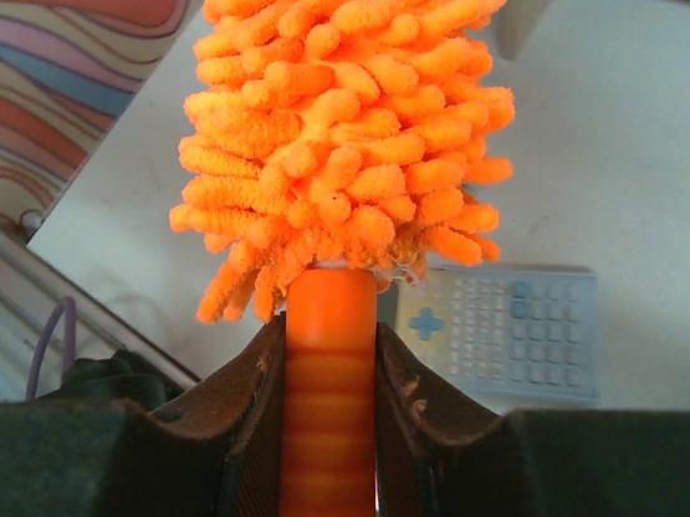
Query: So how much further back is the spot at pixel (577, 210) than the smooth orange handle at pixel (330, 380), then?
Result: 22.5 cm
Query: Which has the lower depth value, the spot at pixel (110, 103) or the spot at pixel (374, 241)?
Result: the spot at pixel (374, 241)
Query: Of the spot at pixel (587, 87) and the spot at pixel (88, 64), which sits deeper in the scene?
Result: the spot at pixel (88, 64)
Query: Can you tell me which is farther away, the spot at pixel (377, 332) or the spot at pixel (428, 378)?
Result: the spot at pixel (377, 332)
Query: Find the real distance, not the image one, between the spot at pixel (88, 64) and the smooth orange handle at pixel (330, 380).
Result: 49.8 cm
